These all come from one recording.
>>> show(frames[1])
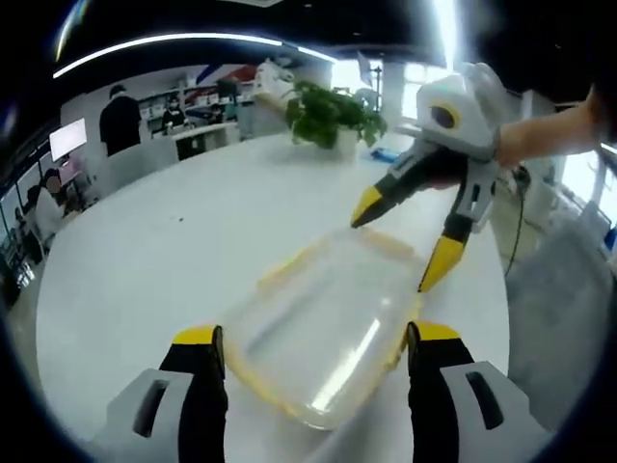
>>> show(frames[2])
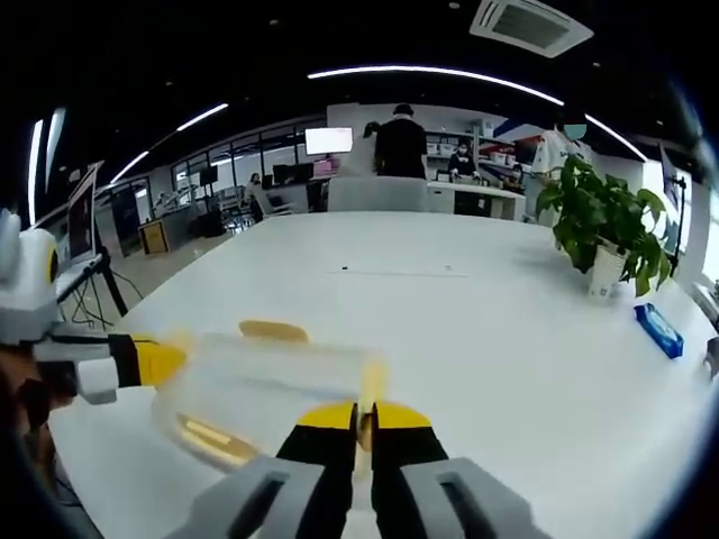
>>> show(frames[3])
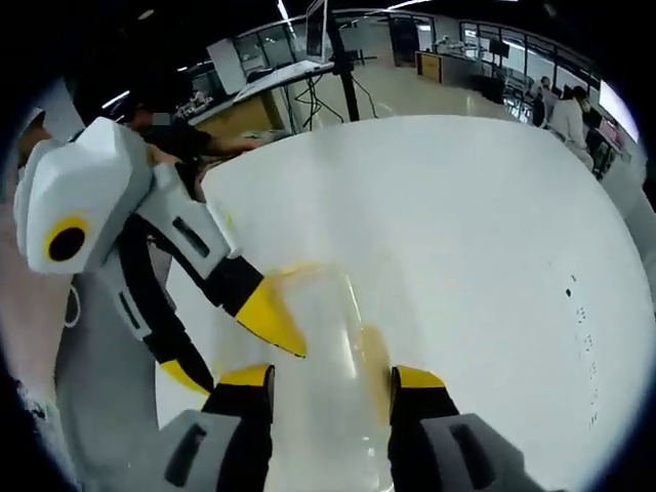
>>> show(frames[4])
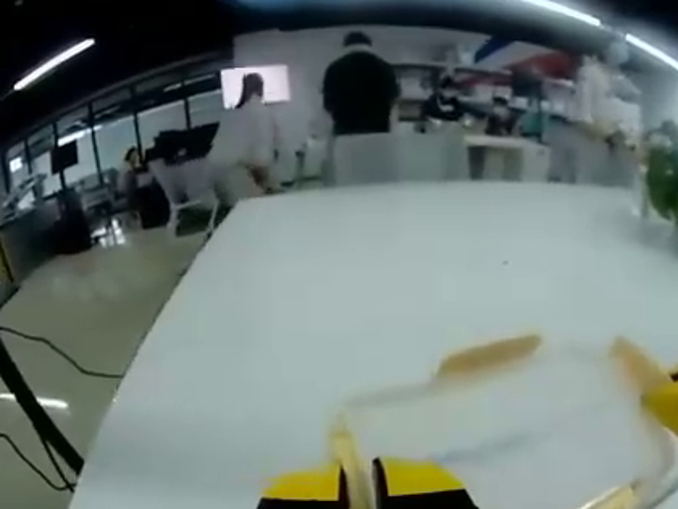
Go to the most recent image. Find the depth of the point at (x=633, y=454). 14.4 cm
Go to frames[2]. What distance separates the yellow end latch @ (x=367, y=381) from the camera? 21.7 cm
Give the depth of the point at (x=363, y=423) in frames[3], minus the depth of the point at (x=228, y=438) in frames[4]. -8.6 cm
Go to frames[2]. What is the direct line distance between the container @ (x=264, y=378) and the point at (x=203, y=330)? 16.4 cm
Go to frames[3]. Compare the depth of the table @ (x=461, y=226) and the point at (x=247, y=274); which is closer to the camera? The point at (x=247, y=274)
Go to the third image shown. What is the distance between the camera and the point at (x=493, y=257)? 20.2 cm
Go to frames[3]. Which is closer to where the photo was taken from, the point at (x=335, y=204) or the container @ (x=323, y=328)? The container @ (x=323, y=328)
